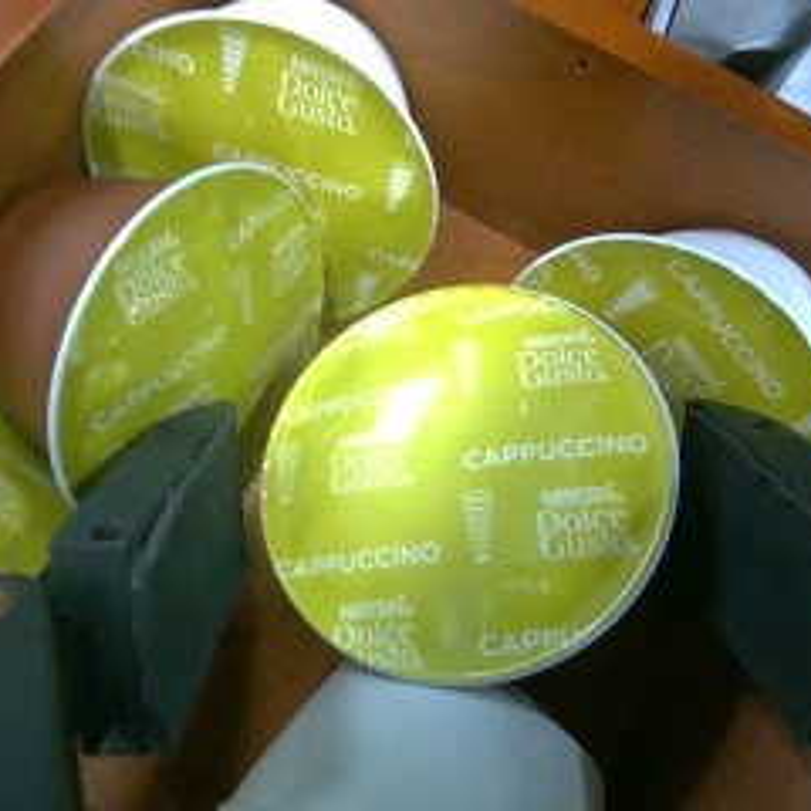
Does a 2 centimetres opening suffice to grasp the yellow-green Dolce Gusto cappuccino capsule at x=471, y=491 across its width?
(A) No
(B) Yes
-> A
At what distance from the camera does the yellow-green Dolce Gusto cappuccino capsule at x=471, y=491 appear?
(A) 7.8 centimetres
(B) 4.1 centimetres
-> A
